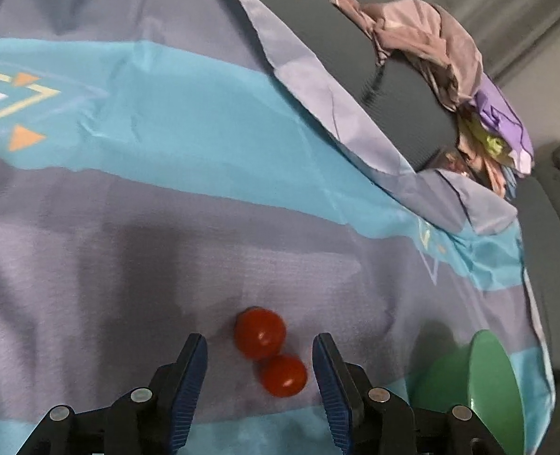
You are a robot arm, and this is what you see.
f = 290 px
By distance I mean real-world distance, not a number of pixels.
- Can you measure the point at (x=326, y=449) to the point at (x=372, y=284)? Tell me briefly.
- 140 millimeters or so.
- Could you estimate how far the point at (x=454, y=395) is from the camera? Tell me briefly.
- Estimated at 167 millimeters.
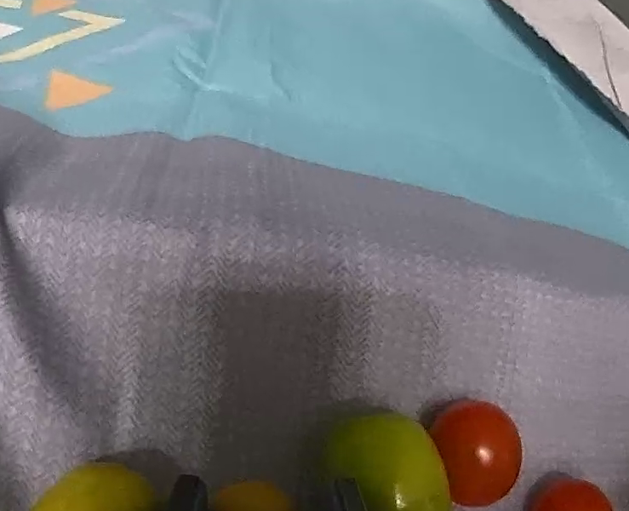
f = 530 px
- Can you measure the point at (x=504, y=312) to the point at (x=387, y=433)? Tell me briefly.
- 68 millimeters or so.
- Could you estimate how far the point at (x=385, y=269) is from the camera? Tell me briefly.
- Estimated at 160 millimeters.
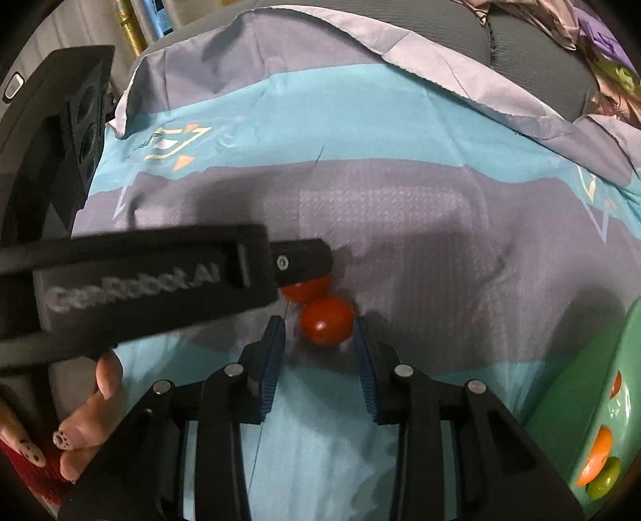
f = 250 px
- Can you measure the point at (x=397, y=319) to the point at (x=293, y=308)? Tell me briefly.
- 62 millimeters or so.
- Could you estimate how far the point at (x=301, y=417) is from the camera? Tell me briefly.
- Estimated at 116 millimeters.
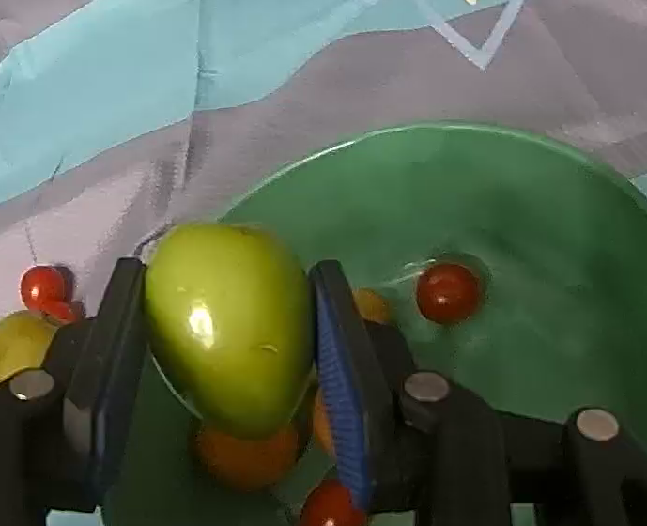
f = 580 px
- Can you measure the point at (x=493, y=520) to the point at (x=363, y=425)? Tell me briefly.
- 25 millimeters or so.
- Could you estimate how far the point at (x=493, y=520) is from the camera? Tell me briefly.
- Estimated at 61 millimeters.
